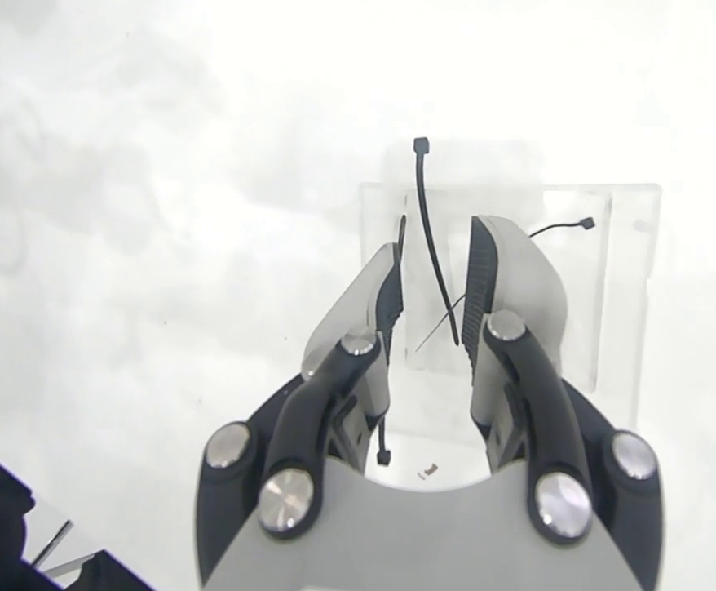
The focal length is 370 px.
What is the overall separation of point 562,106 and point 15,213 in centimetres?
32.0

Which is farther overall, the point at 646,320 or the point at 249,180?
the point at 249,180

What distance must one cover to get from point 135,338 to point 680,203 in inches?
11.35

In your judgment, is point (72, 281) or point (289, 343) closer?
point (289, 343)

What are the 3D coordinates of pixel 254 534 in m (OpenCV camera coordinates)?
(-0.014, 0.035, 0.065)

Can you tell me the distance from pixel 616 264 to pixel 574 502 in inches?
4.27

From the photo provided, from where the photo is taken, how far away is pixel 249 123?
180 millimetres

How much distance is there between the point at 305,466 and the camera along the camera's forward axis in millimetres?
70

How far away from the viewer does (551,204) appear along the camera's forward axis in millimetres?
134

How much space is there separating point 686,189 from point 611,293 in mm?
49

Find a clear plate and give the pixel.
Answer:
(608, 298)

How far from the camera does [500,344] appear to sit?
0.270 feet

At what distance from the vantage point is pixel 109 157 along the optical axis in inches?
8.68

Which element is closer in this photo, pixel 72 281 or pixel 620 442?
pixel 620 442

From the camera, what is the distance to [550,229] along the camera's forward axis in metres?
0.137

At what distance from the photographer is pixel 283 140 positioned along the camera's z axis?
0.175 meters

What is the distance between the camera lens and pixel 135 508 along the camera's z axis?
0.287m

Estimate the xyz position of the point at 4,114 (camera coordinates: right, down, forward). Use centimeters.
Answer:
(-20.4, -11.0, 24.5)
